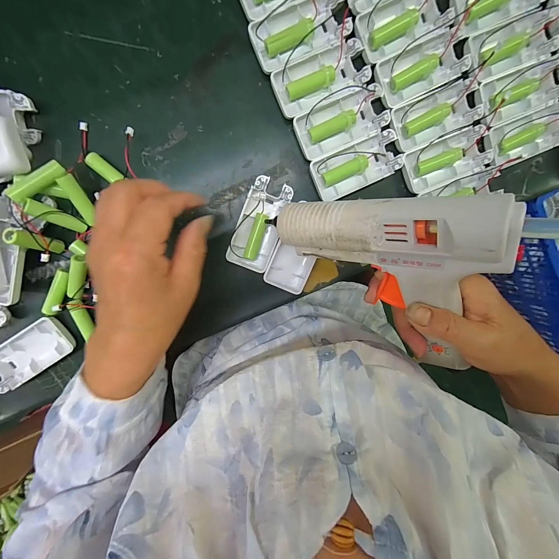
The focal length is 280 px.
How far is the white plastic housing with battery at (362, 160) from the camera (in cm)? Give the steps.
Opposite edges: (317, 192), (401, 155)
True size ≈ 9.8 cm
Size in pixels = sqrt((401 - 317)^2 + (192 - 155)^2) = 92 px
Distance from the camera = focal length * true size / size in pixels = 280 * 9.8 / 92 = 29.8 cm
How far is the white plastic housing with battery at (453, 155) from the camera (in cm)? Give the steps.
Opposite edges: (407, 187), (491, 152)
True size ≈ 9.7 cm
Size in pixels = sqrt((491 - 407)^2 + (187 - 152)^2) = 91 px
Distance from the camera = focal length * true size / size in pixels = 280 * 9.7 / 91 = 29.8 cm
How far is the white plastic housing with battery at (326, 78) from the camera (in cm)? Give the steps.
Opposite edges: (280, 108), (369, 66)
True size ≈ 9.8 cm
Size in pixels = sqrt((369 - 280)^2 + (108 - 66)^2) = 98 px
Distance from the camera = focal length * true size / size in pixels = 280 * 9.8 / 98 = 28.0 cm
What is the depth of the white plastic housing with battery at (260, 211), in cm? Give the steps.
Opposite edges: (269, 176), (235, 264)
True size ≈ 10.1 cm
Size in pixels = sqrt((269 - 235)^2 + (264 - 176)^2) = 94 px
Distance from the camera = focal length * true size / size in pixels = 280 * 10.1 / 94 = 30.1 cm
